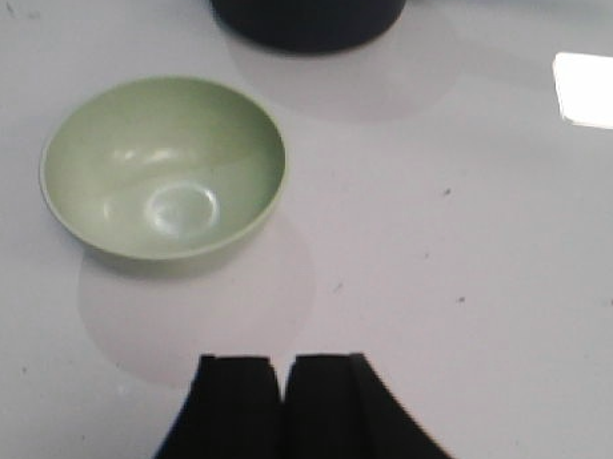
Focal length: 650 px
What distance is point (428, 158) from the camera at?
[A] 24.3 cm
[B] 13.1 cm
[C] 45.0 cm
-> C
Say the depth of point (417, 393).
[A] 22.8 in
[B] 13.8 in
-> B
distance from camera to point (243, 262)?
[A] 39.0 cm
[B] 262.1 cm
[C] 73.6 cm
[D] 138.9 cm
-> A
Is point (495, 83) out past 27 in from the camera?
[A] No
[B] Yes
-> A
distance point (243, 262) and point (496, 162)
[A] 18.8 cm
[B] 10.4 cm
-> A
